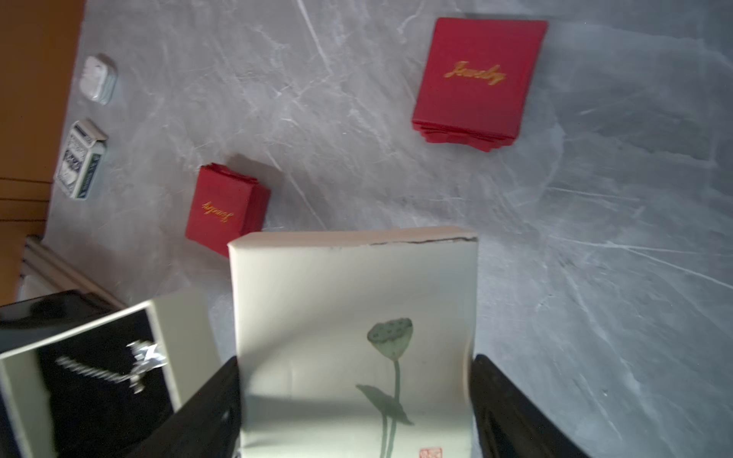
> Give the depth of point (x=461, y=242) relative to the camera.
0.090 m
> Give the depth of point (x=124, y=102) relative to the camera.
0.404 m
> Give the depth of point (x=73, y=349) relative to the camera.
0.126 m
> Give the depth of point (x=93, y=366) relative to the camera.
0.124 m
> Give the depth of point (x=212, y=273) relative to the camera.
0.347 m
> Give the depth of point (x=247, y=226) relative to the camera.
0.292 m
> How far does the camera sit from point (x=179, y=55)?
0.365 m
> how far away is point (x=212, y=273) from point (x=124, y=102)
0.302 m
